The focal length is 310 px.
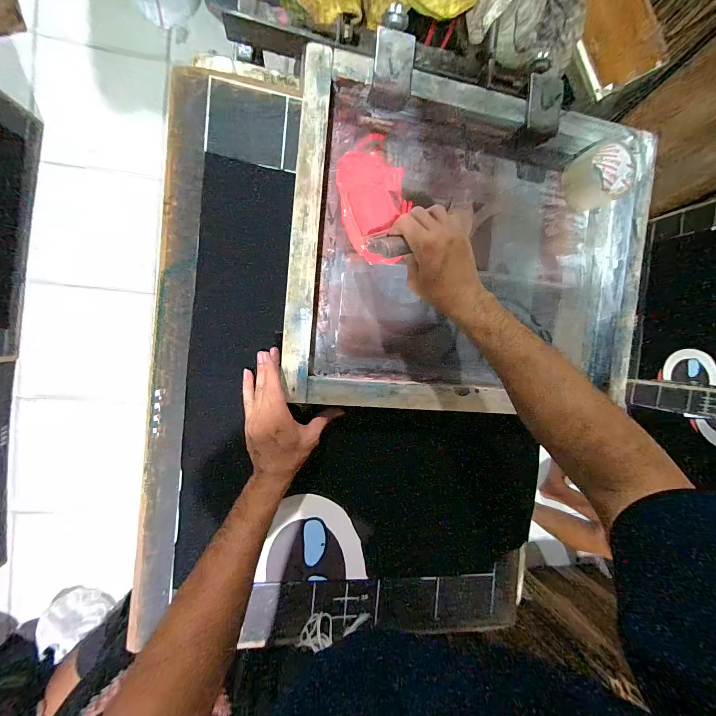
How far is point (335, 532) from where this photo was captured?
1.548 feet

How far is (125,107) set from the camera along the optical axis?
109.2cm

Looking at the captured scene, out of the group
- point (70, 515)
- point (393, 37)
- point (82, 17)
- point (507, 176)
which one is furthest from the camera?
point (70, 515)

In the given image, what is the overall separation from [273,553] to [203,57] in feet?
2.291

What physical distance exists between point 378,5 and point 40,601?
2008 millimetres

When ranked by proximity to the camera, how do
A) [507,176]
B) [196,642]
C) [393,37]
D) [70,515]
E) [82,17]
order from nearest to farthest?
[196,642] < [393,37] < [507,176] < [82,17] < [70,515]

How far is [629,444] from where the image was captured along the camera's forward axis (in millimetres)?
275

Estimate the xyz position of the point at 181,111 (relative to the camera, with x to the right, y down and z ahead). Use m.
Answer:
(-0.229, -0.321, 0.401)

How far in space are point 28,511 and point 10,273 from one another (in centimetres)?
86.4

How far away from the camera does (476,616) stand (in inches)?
20.29

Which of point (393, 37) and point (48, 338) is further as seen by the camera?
point (48, 338)

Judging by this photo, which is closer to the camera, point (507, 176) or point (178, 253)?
point (178, 253)

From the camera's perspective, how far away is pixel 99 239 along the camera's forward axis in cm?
122.4

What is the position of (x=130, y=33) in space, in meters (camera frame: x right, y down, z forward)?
(-0.789, -1.128, 1.072)

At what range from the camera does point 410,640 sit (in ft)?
1.610

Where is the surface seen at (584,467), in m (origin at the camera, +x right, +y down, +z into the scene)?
(0.220, 0.107, 0.300)

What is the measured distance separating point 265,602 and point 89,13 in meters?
1.798

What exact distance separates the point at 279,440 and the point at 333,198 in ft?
1.130

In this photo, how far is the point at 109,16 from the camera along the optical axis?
1049 millimetres

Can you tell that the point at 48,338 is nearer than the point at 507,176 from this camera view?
No

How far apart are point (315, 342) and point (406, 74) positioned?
1.251ft

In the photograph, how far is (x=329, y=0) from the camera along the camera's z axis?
0.404 m

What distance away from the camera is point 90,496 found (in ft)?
4.385
